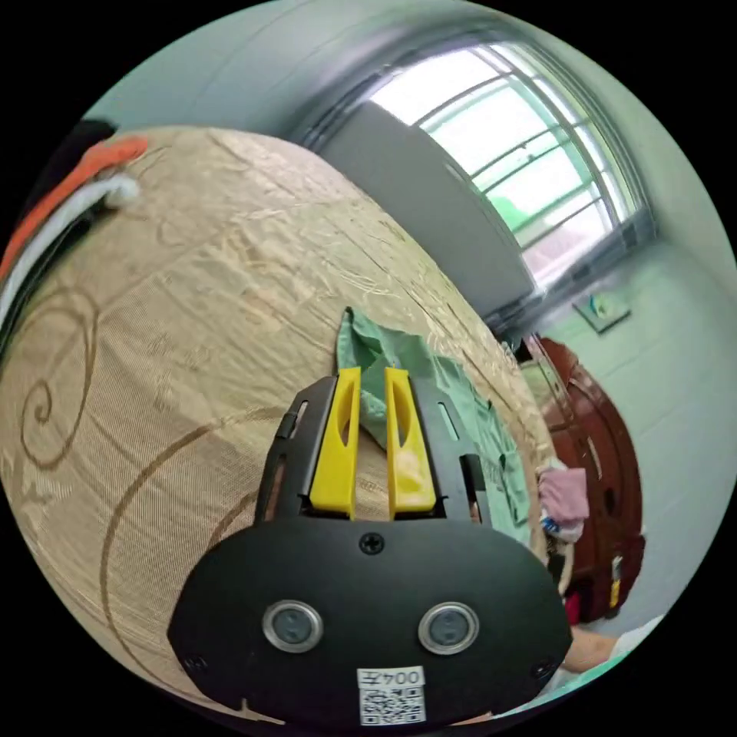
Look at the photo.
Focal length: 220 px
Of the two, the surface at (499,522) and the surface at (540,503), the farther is the surface at (540,503).
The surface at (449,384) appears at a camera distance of 47.6 cm.
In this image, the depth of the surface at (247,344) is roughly 19.3 cm.
